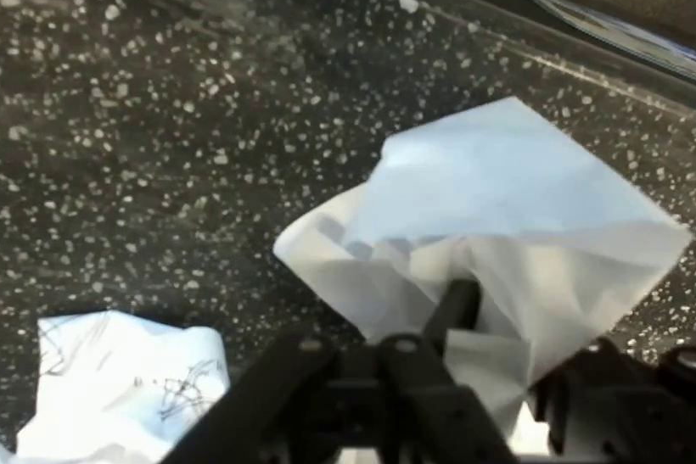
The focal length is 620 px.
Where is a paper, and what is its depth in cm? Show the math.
Pixel: (491, 203)
Edges: (382, 157), (591, 340)
Span in the image = √((591 - 382)² + (340 - 157)²) = 278 px
True span ≈ 6.9 cm
Depth = focal length × true span / span in the image = 620 × 6.9 / 278 = 15.4 cm
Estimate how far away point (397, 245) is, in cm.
15.4
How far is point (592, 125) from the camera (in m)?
0.168
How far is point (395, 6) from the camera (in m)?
0.149
